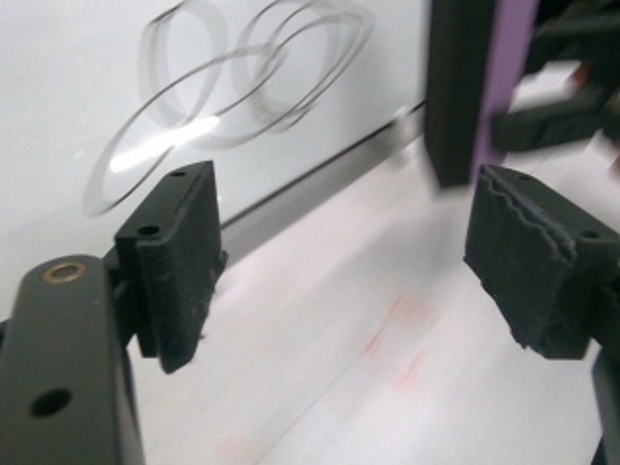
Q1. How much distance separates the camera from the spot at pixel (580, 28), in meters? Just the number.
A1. 0.195

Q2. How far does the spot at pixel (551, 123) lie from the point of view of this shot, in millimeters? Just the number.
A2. 165

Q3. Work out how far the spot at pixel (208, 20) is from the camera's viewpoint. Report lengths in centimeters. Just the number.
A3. 19.2

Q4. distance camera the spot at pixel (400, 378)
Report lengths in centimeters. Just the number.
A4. 20.1

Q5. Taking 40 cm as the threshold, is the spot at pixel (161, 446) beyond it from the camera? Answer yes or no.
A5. No.

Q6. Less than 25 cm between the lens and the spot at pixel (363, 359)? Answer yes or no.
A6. Yes.

